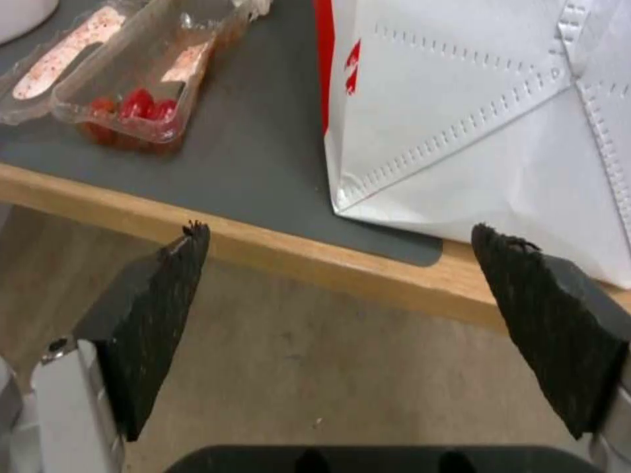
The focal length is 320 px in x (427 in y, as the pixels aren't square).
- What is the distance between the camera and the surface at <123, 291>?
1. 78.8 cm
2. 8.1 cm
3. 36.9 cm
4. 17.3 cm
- 2
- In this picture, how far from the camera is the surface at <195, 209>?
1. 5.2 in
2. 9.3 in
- 2
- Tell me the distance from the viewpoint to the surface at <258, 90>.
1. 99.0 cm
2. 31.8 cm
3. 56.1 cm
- 2
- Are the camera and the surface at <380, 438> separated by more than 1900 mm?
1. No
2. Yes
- 1
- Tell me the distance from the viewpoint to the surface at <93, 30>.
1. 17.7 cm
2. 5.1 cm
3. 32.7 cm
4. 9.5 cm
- 3
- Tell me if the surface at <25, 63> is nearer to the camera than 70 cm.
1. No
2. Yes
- 2
